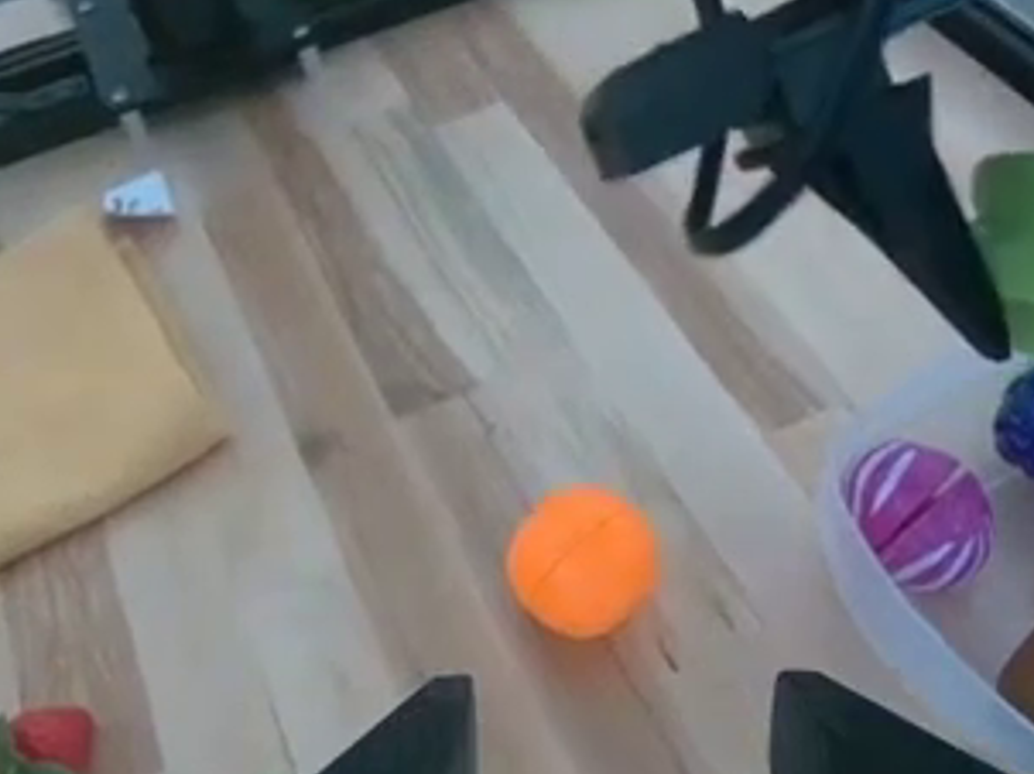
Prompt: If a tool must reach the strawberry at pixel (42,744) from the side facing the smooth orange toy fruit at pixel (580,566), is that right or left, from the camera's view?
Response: right

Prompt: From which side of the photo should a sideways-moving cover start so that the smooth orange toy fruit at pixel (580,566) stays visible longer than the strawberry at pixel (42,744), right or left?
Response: left

